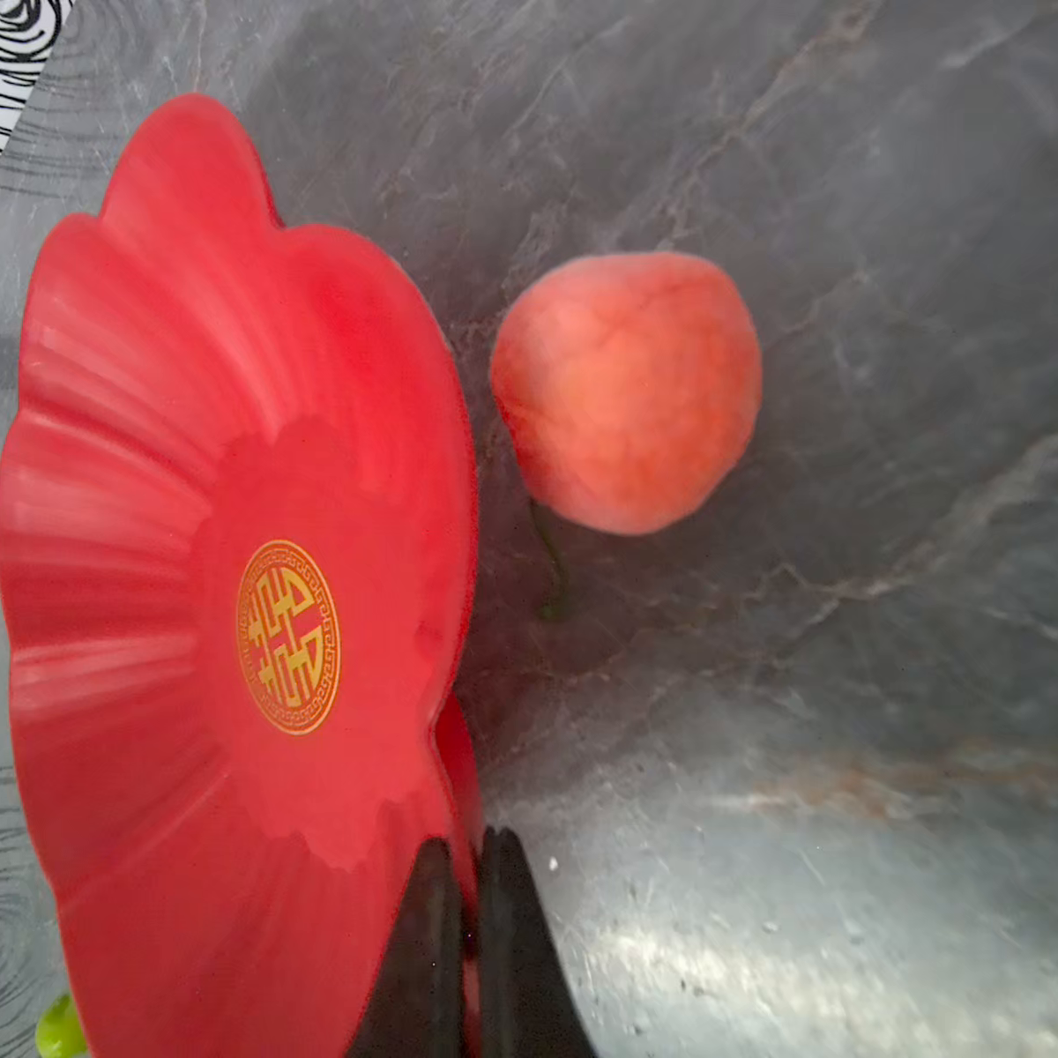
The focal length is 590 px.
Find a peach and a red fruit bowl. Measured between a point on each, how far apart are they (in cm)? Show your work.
Peach: at (629, 350), depth ≈ 8.4 cm
Red fruit bowl: at (241, 497), depth ≈ 20.7 cm
Gap across the image ≈ 10.2 cm
Depth gap = 20.7 - 8.4 = 12.3 cm
Total distance = sqrt(gap across the image^2 + depth gap^2) = sqrt(10.2^2 + 12.3^2) = 16.0 cm
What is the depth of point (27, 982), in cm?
42.3
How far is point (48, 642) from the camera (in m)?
0.235
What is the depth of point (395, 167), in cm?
15.9
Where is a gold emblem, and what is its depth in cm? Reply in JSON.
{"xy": [287, 614], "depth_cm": 19.2}
